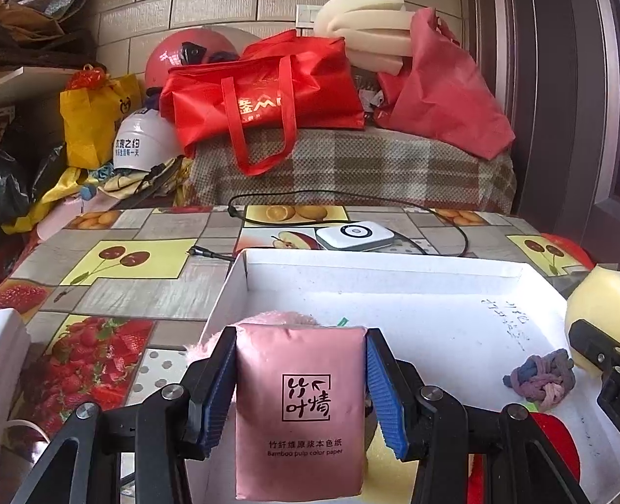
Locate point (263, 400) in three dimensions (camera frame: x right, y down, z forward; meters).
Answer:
(-0.015, 0.050, 0.093)

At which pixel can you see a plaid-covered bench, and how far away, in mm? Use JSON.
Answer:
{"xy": [355, 173], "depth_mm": 589}

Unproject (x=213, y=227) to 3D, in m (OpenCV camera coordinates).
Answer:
(-0.137, -0.035, 0.412)

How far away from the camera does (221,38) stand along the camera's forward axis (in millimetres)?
594

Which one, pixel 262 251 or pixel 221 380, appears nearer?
pixel 221 380

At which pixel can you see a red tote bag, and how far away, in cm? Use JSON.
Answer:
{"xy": [267, 90], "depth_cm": 50.0}

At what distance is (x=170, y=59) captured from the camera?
540 mm

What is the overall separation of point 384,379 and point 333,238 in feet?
0.956

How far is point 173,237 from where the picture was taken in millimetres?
383

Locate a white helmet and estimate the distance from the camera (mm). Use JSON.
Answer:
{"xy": [137, 144], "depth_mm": 593}

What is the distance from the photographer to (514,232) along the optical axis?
1.445 feet

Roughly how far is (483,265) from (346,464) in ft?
0.819

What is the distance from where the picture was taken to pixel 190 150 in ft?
1.798

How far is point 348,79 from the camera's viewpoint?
1.793 feet

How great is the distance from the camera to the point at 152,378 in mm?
177

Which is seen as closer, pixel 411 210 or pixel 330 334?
pixel 330 334

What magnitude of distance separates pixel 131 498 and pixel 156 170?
2.184ft

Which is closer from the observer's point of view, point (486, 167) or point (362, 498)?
point (362, 498)

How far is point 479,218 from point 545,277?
0.189 meters

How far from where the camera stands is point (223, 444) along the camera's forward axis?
0.446 feet

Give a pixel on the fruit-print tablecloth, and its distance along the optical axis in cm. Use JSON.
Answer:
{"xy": [119, 281], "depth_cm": 27.8}
